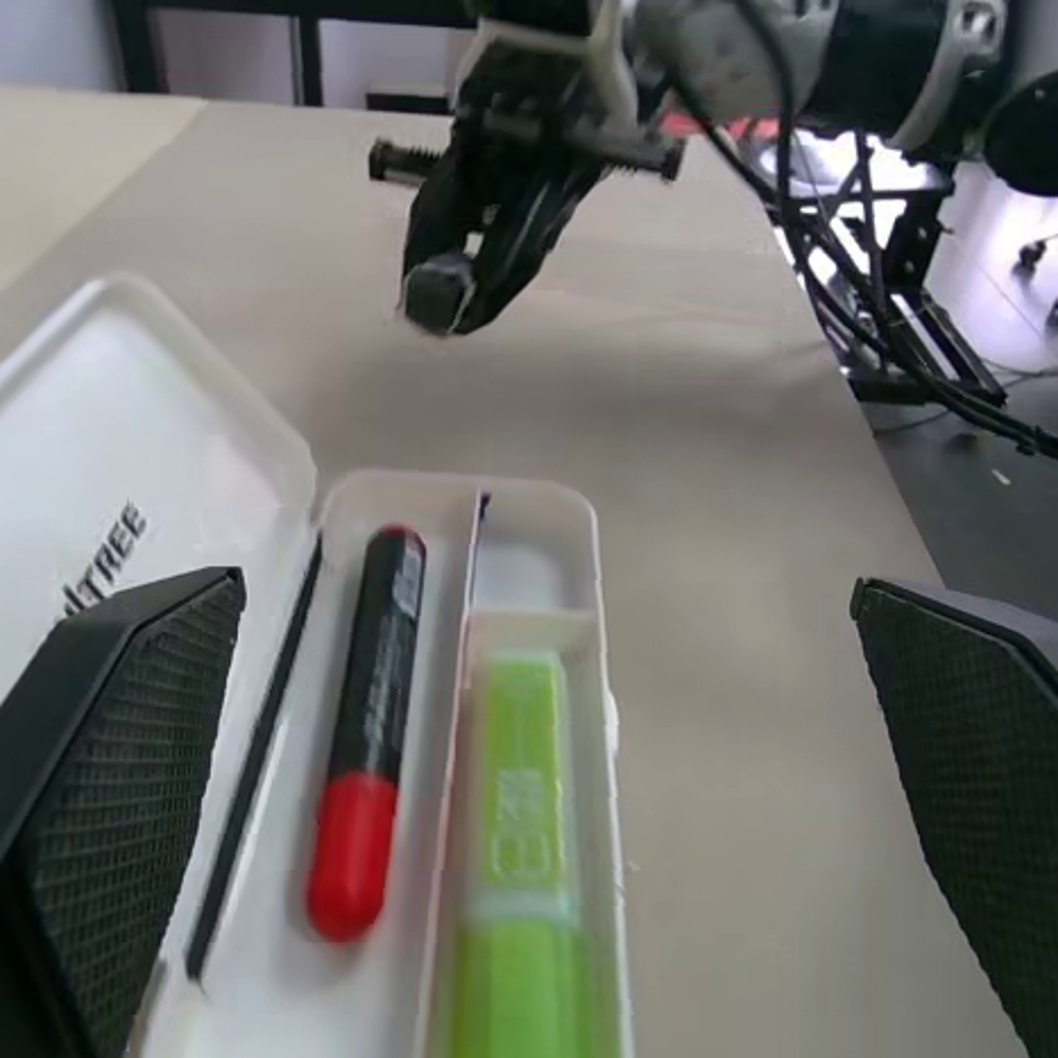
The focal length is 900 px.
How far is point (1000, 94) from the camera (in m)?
0.324
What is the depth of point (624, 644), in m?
0.260
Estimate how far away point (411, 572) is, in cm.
26.2
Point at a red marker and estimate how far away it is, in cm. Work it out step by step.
Pixel: (368, 730)
Edges: (334, 729), (403, 739)
Apparent size = √((403 − 334)² + (739 − 729)²) = 70 px
Real size ≈ 1.7 cm
Distance = focal length × real size ÷ apparent size = 900 × 1.7 ÷ 70 = 21.9 cm
